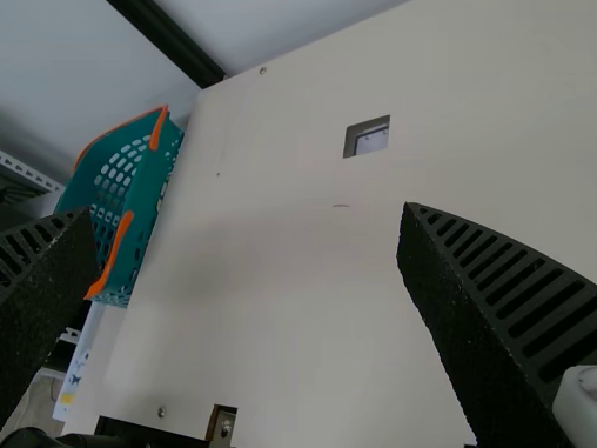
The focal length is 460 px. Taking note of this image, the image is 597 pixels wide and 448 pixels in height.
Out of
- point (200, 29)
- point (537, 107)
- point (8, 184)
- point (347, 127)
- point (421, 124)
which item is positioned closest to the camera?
point (537, 107)

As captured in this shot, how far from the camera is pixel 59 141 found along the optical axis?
1.269m

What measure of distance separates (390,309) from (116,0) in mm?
655

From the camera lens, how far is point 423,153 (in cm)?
52.2

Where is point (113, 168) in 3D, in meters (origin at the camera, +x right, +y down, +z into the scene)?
(-0.408, -0.122, 0.996)

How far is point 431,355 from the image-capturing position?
0.418m

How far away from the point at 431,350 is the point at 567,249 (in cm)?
14.2

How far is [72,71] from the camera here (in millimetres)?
977

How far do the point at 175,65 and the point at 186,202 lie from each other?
0.940 feet

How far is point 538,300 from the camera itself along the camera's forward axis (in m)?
0.080

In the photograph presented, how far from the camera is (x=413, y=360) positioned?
0.426 metres

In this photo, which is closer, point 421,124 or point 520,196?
point 520,196

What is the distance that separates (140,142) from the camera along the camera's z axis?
96.9 centimetres

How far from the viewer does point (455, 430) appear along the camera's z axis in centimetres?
38.1

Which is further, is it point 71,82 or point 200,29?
point 71,82

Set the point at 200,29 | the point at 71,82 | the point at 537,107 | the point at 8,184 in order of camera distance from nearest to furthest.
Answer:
the point at 537,107, the point at 200,29, the point at 71,82, the point at 8,184

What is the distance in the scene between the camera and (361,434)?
0.422 metres

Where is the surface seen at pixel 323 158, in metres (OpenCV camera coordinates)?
(0.033, -0.086, 0.611)

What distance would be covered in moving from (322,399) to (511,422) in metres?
0.411

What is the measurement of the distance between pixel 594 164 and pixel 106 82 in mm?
933

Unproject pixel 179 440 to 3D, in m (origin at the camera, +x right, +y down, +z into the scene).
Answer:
(-0.143, 0.259, 0.543)

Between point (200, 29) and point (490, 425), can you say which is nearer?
point (490, 425)

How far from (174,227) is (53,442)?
0.358 metres
